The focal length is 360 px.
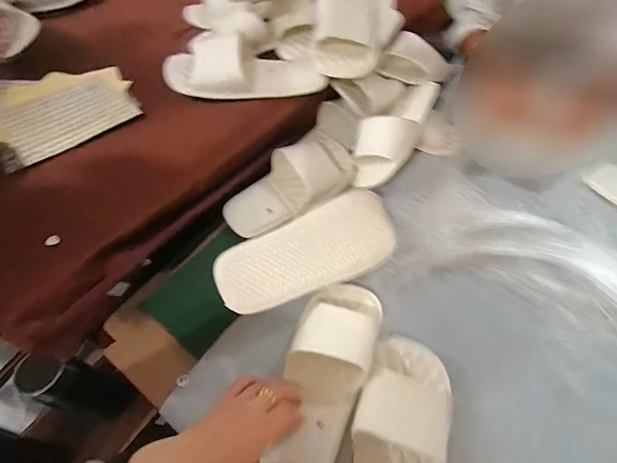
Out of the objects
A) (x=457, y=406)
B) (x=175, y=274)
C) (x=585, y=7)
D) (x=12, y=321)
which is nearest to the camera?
(x=12, y=321)

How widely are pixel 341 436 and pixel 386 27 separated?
2.168ft

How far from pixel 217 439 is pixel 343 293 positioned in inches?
8.85

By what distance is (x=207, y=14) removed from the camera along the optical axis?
0.664m

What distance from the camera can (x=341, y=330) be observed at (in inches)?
17.71

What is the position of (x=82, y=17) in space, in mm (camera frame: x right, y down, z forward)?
(-520, -491, 823)

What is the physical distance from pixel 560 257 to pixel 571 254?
0.046 feet

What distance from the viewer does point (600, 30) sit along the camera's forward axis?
2.406ft

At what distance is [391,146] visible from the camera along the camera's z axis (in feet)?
1.869

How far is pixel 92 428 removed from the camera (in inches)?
22.87

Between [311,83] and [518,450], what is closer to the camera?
[518,450]

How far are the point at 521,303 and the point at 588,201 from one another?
25.1cm

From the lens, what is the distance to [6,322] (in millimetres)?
373

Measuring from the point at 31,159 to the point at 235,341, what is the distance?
380 mm

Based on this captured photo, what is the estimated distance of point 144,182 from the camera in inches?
19.17

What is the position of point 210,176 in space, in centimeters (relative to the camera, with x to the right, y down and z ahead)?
(-13.8, -7.8, 50.7)

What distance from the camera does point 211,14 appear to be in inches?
26.01

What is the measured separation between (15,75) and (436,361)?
2.831 feet

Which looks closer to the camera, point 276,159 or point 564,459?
point 564,459

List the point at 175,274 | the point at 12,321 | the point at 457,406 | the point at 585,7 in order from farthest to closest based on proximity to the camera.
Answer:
the point at 585,7 → the point at 175,274 → the point at 457,406 → the point at 12,321

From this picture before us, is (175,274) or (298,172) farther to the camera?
(298,172)

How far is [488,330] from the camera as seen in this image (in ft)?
1.516

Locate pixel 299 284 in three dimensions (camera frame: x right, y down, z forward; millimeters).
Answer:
(-12, 66, 450)
